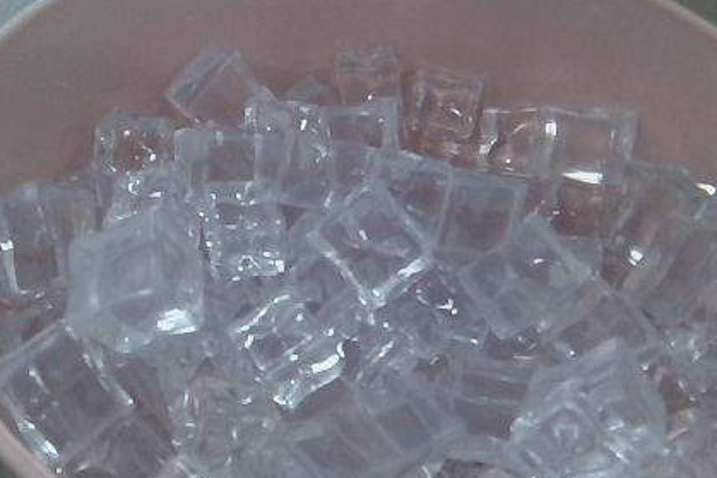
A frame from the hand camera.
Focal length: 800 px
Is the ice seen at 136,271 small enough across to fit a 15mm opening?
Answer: No.
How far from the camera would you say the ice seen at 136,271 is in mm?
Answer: About 173mm.
